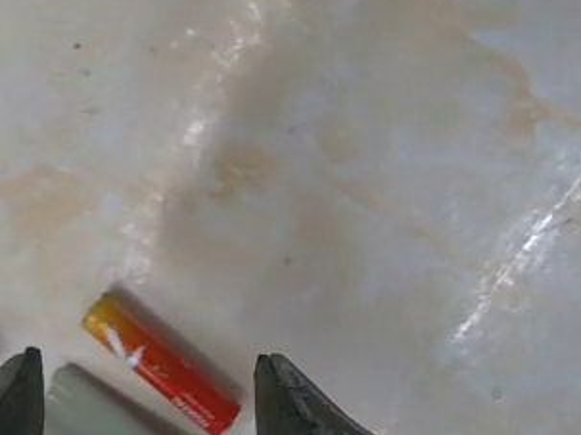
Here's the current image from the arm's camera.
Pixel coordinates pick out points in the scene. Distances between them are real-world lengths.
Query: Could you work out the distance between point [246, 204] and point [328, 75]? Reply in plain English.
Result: The 3D distance between point [246, 204] and point [328, 75] comes to 0.034 meters.
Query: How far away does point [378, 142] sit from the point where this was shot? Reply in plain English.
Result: The range from the camera to point [378, 142] is 0.185 meters.
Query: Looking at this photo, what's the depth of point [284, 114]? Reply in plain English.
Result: In camera coordinates, point [284, 114] has a depth of 0.185 meters.
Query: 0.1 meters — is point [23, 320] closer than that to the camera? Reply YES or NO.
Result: NO
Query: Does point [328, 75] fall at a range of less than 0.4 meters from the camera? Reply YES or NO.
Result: YES
